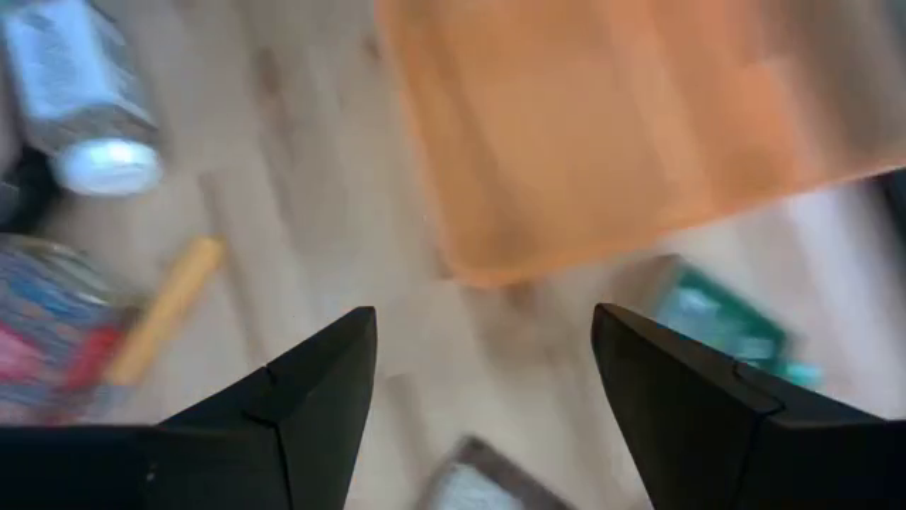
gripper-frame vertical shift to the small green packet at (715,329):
7 cm down
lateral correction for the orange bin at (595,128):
right
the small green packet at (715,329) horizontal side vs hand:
right
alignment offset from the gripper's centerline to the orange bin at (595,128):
8 cm right; 3 cm up
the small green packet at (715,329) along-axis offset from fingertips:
13 cm
